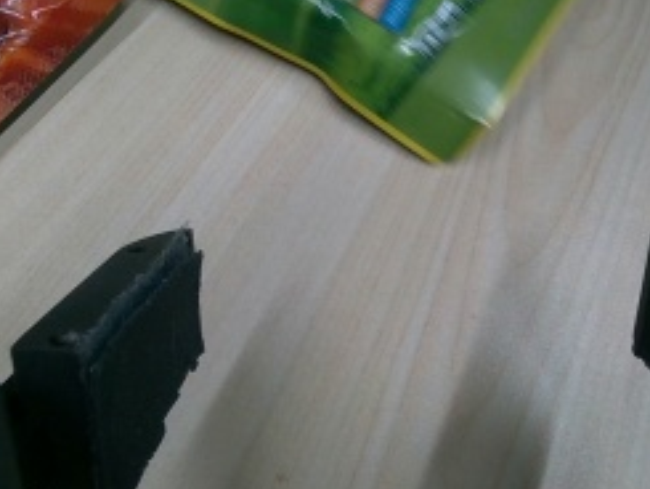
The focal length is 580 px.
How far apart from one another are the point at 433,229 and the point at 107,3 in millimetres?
104

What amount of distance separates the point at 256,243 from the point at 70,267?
39mm

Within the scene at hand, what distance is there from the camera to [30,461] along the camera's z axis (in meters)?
0.066

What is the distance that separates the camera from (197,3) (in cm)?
15.8

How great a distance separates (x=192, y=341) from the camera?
89 mm

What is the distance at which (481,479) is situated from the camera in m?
0.110

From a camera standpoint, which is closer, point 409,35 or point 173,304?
point 173,304

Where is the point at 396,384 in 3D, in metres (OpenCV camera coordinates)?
(0.015, 0.028, 0.118)

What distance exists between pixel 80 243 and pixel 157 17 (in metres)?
0.071

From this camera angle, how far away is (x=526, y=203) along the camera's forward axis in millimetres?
140

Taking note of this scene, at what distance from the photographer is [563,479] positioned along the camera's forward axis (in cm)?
11.1

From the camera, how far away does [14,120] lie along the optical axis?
14.2 cm

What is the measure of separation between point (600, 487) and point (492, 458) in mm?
22

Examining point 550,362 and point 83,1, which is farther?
point 83,1

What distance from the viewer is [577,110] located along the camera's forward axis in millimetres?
155

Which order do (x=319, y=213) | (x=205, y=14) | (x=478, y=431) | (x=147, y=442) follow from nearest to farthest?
(x=147, y=442)
(x=478, y=431)
(x=319, y=213)
(x=205, y=14)

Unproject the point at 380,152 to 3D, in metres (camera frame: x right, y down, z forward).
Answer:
(0.014, -0.023, 0.144)

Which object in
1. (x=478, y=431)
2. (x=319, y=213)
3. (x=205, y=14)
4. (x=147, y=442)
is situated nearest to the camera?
(x=147, y=442)

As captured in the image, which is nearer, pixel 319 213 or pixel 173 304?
pixel 173 304

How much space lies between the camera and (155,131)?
14.4 cm

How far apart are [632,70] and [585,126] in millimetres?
31

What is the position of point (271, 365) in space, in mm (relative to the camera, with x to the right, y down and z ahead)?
(-10, 24, 118)

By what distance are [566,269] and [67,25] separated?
13.9 centimetres
